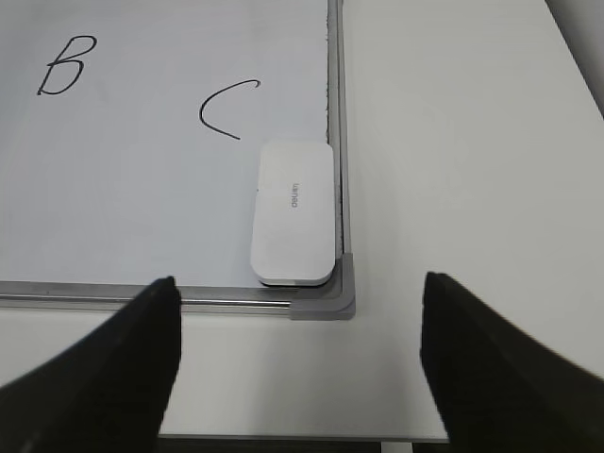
what is distance of point (201, 264) to the camera
In centimeters, please.
=> 35.4
Point (152, 436) — depth? In centimeters, please.
=> 10.1
Tell me if point (367, 181) is nearer to the camera than 30 cm.
=> No.
If I'm looking through this camera, how far away is the eraser seen at (293, 211)? In centimeters, please.
=> 35.3
Judge whether point (419, 269) lies more than 23 cm away from the camera.
=> Yes.
closest to cam between point (550, 201) and point (397, 45)?
=> point (550, 201)
How far is point (397, 45) located from the eraser seen at (293, 211)? In centimeters, please.
=> 26.4
